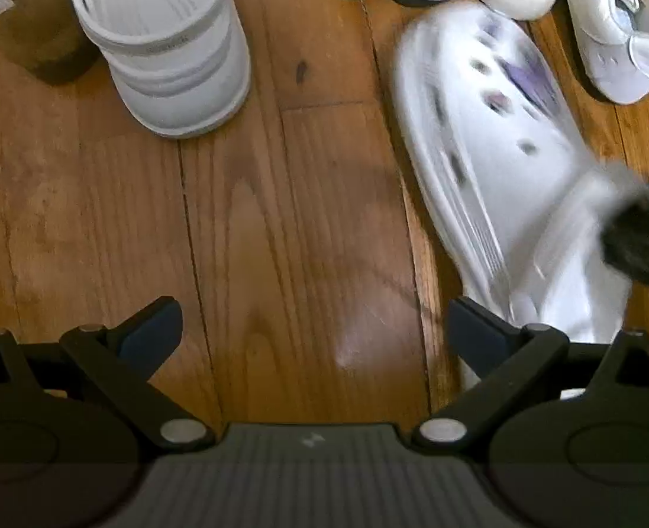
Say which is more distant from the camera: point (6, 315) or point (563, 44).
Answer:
Point (563, 44)
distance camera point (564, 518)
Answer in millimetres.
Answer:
44 millimetres
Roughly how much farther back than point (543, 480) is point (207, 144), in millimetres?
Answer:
220 millimetres
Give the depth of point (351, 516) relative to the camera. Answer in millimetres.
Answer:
49 millimetres
